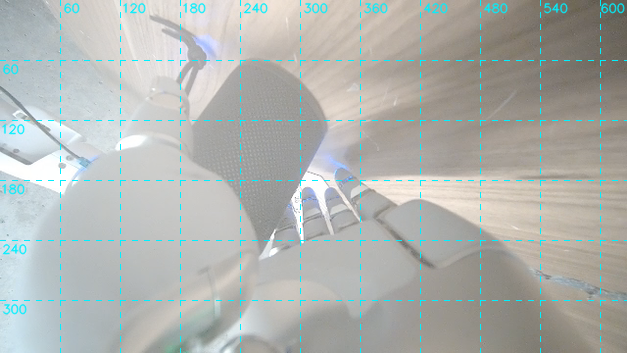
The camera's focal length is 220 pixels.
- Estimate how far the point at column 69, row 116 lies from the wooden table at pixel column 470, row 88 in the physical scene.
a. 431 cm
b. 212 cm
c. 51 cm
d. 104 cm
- d. 104 cm
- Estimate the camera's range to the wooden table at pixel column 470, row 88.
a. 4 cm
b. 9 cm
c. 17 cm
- b. 9 cm
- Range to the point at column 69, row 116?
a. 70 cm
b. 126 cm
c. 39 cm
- a. 70 cm
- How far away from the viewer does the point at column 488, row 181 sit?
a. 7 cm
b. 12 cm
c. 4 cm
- b. 12 cm
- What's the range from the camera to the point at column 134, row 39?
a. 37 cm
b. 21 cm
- b. 21 cm
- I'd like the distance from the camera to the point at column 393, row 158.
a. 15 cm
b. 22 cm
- a. 15 cm
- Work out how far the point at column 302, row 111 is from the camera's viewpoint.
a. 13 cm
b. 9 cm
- a. 13 cm
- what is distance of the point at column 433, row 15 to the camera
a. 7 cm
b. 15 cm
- a. 7 cm
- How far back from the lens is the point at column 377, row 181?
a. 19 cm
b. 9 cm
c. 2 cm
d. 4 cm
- a. 19 cm
